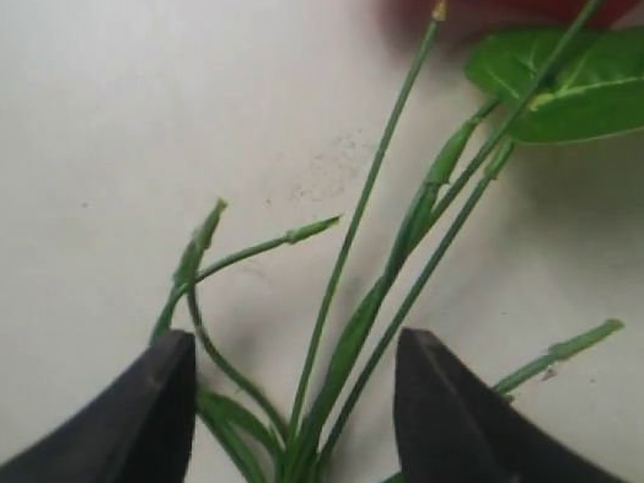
the depth at pixel (180, 314)? In centimeters, please. Reply in plain English.
The distance from the camera to pixel (180, 314) is 22.1 cm.
The green stems @ (358, 311) or pixel (70, 447): which one is nearer the camera? Reply in plain English.
Between the green stems @ (358, 311) and pixel (70, 447), the lens is nearest to pixel (70, 447).
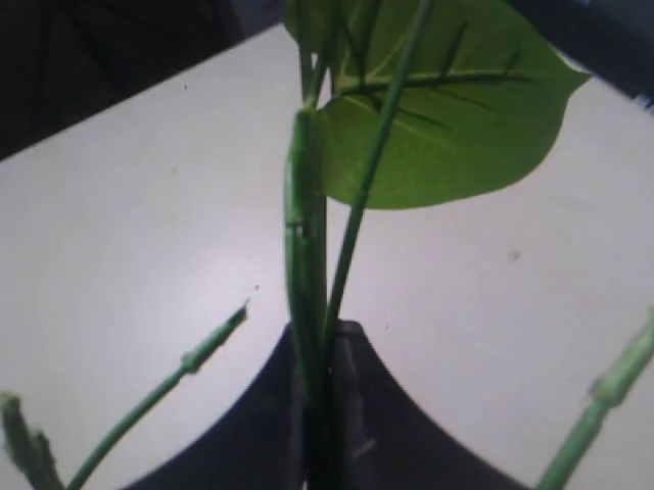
the depth at pixel (81, 191)? In centimeters, please. Reply in plain English.
The distance from the camera to pixel (81, 191) is 52.3 cm.
Pixel (603, 187) or pixel (236, 161): which one is nearer the camera? Reply in plain English.
Between pixel (603, 187) and pixel (236, 161), the lens is nearest to pixel (603, 187).
